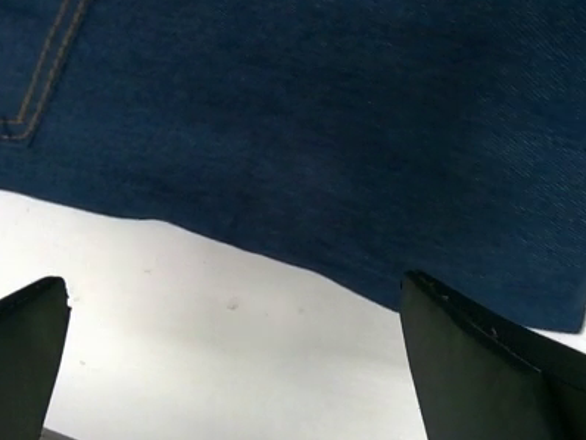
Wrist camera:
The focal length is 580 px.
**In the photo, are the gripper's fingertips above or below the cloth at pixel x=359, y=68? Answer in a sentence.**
In the photo, the gripper's fingertips are below the cloth at pixel x=359, y=68.

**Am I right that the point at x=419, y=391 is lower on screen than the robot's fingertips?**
Yes.

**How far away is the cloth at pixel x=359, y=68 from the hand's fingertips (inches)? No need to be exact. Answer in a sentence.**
From the fingertips, the distance to the cloth comes to 3 inches.

